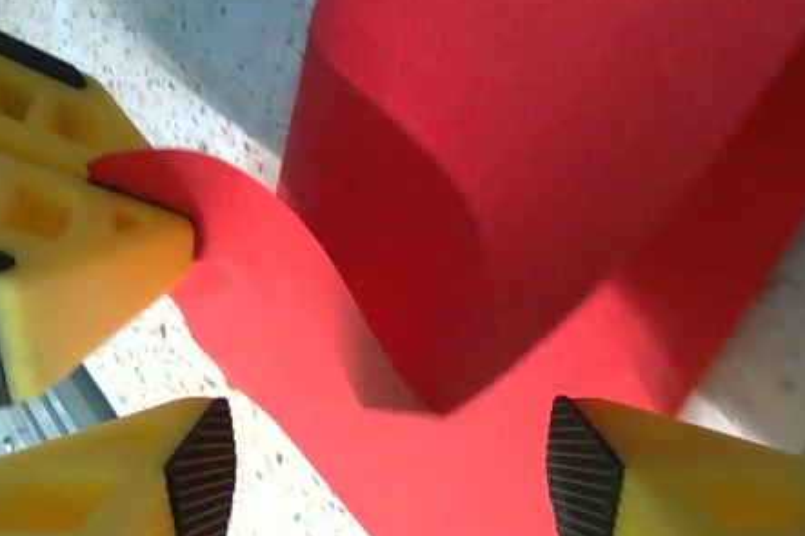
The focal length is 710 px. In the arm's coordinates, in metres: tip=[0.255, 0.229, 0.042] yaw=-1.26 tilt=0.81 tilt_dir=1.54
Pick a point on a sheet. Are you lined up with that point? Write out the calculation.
Sheet: pixel (615, 0)
Where the gripper would land if lowered straight down: (538, 347)
Gap right in the picture ≈ 0.011 m
Gap up in the picture ≈ 0.054 m
Picture right, in the arm's axes = (cos(yaw), sin(yaw)) = (cos(-1.26), sin(-1.26)) = (0.306, -0.952)
Picture up, in the arm's axes = (-sin(yaw), cos(yaw)) = (0.952, 0.306)
Move = gap right · picture right + gap up · picture up = 0.011 · (0.306, -0.952) + 0.054 · (0.952, 0.306) = (0.055, 0.006) m
New position = tip + move = (0.255, 0.229) + (0.055, 0.006) = (0.310, 0.235) m
Distance to move = √(0.055² + 0.006²) = 0.055 m
Lined up (within 0.02 m)? 0.055 ≥ 0.02, so no
